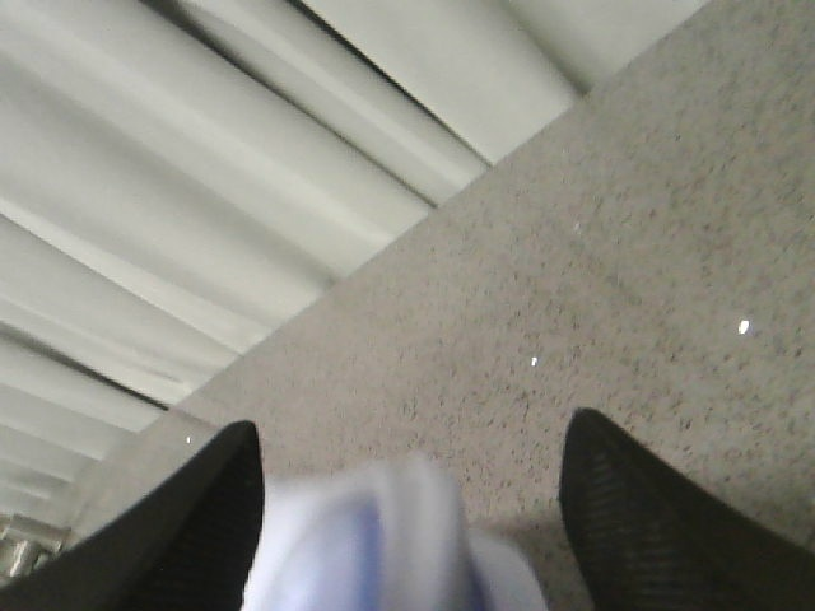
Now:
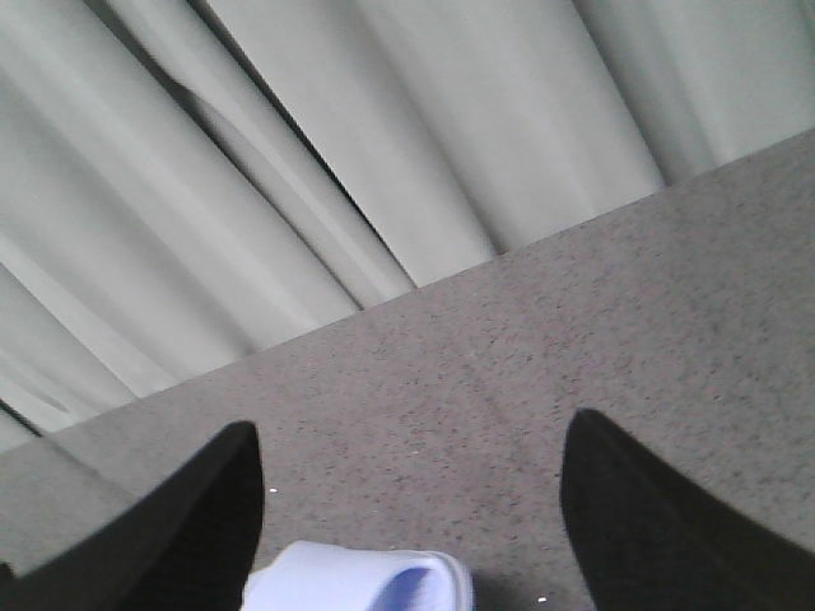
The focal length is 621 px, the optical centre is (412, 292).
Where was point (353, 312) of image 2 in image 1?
[426, 213]
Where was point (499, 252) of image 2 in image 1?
[582, 92]
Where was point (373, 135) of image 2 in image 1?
out of view
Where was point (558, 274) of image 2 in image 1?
[667, 96]
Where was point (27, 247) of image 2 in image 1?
[78, 234]
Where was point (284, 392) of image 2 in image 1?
[376, 319]
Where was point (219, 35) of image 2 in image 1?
out of view
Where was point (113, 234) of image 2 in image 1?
[155, 197]
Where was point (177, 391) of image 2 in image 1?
[274, 339]
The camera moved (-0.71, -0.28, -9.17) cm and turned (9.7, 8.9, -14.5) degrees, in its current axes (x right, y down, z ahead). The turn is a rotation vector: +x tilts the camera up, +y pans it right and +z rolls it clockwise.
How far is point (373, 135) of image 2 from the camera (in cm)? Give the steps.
Same point in image 1: out of view, so can't triangulate
Depth ≈ 57.3 cm
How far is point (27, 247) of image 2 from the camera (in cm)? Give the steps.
Same point in image 1: (78, 234)
Lens distortion: small
With the camera's turn undone = (78, 234) rotated by (-9.7, -8.9, 14.5) degrees = (-37, 236)
Disparity in x = -37 − 27 = -64 px
Pixels from centre = -37 − 412 = -449 px
Depth = (focal length × move right − pixels from centre × move ahead) ÷ disparity = (621 × (-0.71) − (-449) × (-9.17)) ÷ (-64) = (-440.91 − 4117.33) ÷ (-64) = -4558.24 ÷ (-64) = 71.2 cm
